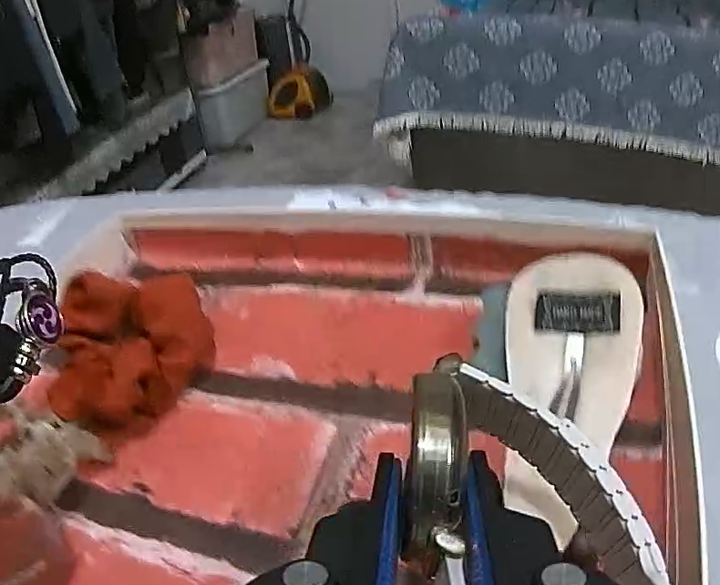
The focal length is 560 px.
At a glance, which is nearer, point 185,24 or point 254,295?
point 254,295

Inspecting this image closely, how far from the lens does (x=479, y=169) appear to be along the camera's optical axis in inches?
53.57

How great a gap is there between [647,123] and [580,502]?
129.4 centimetres

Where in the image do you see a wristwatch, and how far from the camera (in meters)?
[437, 444], 0.106 meters

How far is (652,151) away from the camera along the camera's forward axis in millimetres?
1193

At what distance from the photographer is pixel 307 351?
0.852 feet

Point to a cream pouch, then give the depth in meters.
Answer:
(574, 333), 0.193 meters

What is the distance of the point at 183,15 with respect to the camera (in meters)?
2.02

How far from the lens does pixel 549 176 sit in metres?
1.31

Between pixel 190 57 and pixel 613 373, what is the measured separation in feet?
9.01

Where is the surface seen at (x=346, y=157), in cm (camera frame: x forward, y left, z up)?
(241.1, 6.4, 59.0)

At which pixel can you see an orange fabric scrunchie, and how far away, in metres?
(134, 353), 0.226 metres

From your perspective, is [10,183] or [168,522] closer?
[168,522]

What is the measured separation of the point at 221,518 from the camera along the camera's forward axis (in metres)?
0.19

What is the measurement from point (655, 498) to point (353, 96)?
3254mm

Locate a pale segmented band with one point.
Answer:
(570, 470)

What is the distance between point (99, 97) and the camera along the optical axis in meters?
1.64

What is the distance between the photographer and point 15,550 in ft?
0.57

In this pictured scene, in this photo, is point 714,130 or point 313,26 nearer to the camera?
point 714,130

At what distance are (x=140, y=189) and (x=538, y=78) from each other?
162.7 cm

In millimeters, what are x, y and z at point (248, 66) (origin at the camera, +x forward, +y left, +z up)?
(2836, 621, 1216)
